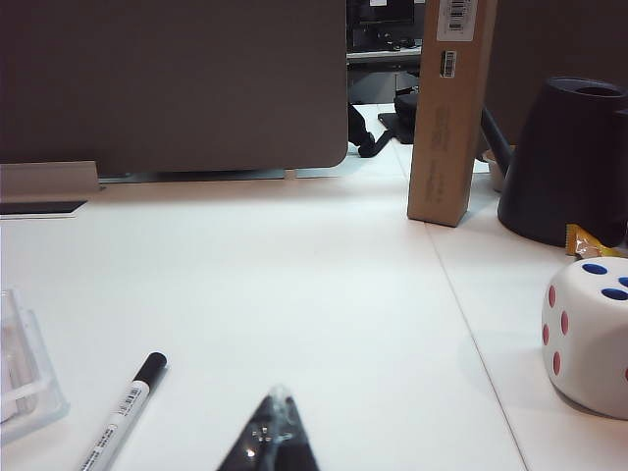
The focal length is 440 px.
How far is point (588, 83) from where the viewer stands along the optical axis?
1.694 ft

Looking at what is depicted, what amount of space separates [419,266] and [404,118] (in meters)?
0.62

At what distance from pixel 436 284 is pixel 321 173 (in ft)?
1.35

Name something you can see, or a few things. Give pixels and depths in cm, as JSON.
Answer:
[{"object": "dark vessel", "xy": [574, 162], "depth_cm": 49.6}, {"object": "marker", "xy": [123, 413], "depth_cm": 31.1}, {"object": "large die", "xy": [589, 329], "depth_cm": 28.4}]

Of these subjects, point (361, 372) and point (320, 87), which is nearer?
point (361, 372)

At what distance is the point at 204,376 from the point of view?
0.35m

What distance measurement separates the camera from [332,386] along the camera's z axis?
0.34 metres

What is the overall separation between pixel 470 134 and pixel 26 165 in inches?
27.31

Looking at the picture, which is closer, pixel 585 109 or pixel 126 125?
pixel 585 109

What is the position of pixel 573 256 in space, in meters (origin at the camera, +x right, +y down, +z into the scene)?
(0.287, 0.025, 0.507)

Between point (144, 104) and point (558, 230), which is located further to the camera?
point (144, 104)

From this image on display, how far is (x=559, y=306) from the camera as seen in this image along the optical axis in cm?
31.7

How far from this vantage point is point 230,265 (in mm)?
513

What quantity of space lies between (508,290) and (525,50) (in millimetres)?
413

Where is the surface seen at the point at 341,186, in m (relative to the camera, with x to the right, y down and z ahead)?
(0.038, -0.079, 0.749)

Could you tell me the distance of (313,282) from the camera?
18.65 inches

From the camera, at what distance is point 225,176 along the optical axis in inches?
32.33

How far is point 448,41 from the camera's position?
49.4 centimetres
